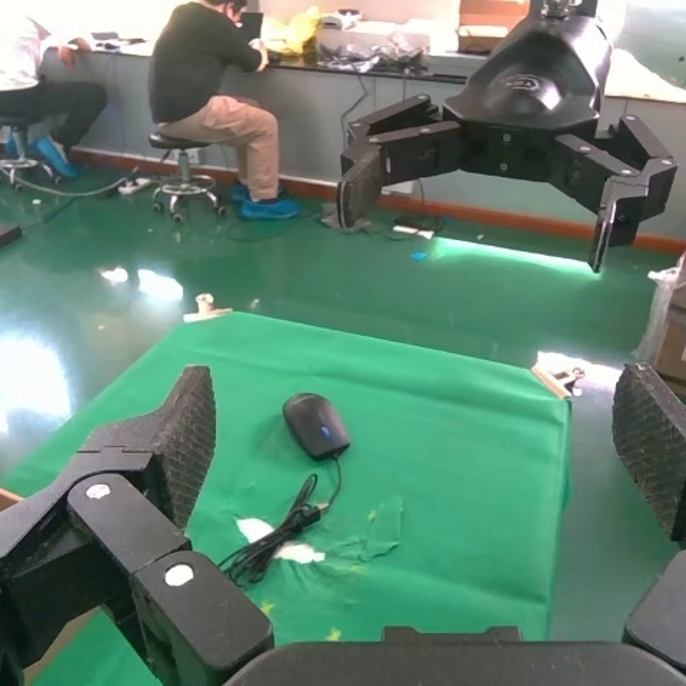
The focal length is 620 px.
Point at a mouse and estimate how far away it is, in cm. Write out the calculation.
Pixel: (317, 423)
Edge pixels: (295, 437), (337, 413)
Span in pixels = sqrt((337 - 295)^2 + (437 - 413)^2) = 48 px
Actual span: about 5.6 cm
Depth = focal length * actual span / span in pixels = 620 * 5.6 / 48 = 72.3 cm
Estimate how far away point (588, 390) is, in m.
1.972
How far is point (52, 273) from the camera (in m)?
2.616
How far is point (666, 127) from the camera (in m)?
2.571
